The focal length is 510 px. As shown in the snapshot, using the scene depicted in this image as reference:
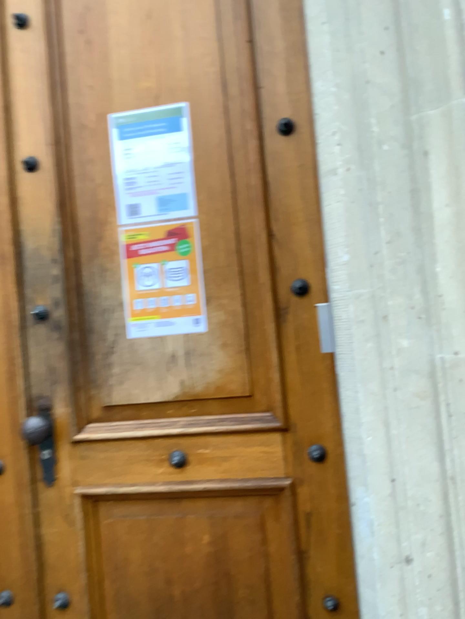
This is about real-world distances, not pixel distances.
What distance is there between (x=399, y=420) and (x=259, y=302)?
541 millimetres

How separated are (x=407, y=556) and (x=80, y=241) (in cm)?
107

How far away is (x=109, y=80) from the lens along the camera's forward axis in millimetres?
1398

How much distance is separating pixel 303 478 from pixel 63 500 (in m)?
0.64

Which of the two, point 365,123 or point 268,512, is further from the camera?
point 268,512

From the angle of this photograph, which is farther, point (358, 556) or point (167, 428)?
point (167, 428)

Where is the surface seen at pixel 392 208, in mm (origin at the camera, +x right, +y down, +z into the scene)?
(270, -159, 858)

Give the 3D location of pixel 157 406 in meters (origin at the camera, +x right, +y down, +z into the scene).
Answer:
(-0.20, 0.27, 1.35)

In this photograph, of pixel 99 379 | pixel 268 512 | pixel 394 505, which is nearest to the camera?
pixel 394 505

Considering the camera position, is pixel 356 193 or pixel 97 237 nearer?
pixel 356 193

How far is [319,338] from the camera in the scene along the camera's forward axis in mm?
1014

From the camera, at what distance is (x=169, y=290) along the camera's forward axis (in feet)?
4.40

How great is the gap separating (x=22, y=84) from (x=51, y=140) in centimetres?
18

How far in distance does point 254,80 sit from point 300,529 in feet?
3.74

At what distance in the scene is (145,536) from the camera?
1344 millimetres

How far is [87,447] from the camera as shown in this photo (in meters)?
1.37

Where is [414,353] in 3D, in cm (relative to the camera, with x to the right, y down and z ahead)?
(30, 8, 84)

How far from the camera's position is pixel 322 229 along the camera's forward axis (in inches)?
36.2

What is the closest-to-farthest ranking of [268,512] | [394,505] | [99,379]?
[394,505] < [268,512] < [99,379]

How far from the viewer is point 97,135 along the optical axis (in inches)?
55.4

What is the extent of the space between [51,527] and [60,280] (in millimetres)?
666

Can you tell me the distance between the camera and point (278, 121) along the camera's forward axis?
1.29m

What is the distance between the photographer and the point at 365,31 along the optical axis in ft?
2.91
